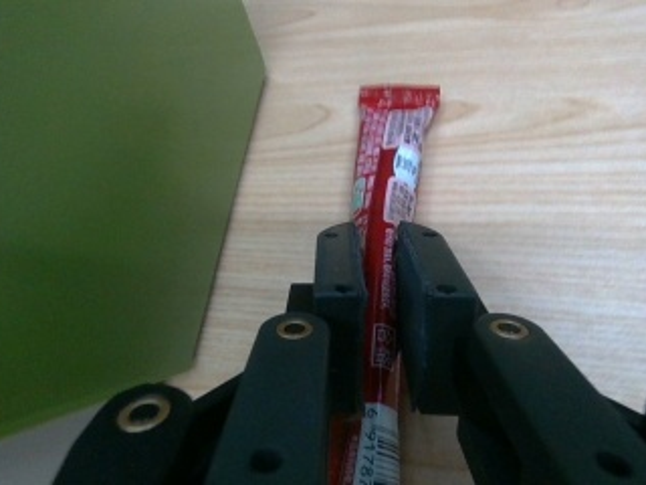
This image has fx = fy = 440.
From the camera, how far is the green lid seen at x=57, y=203 in centimeters? Number only. 7.4
how far is it the green lid seen at x=57, y=203 to point x=81, y=294
Give it in centimeters. Number only. 1.7
Which lies at the greater depth: point x=271, y=233 or point x=81, y=294? point x=271, y=233
Point x=507, y=292 or point x=402, y=318, which one's closer? point x=402, y=318
How much further from the camera does point x=271, y=277 appear to be than point x=55, y=384 in centimeters? Number only. 5.4
